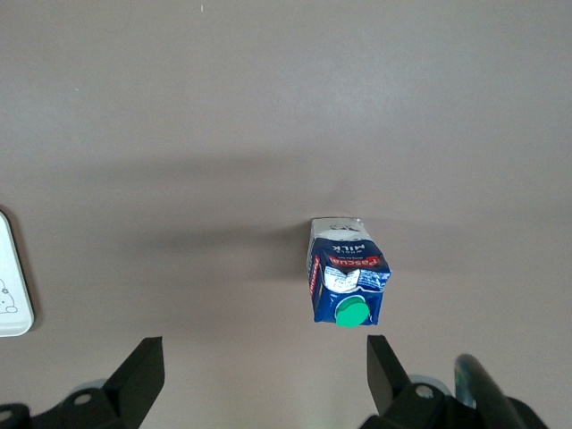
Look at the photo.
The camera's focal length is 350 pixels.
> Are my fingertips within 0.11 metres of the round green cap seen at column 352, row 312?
no
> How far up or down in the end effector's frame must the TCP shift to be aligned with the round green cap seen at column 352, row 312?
down: 0.053 metres
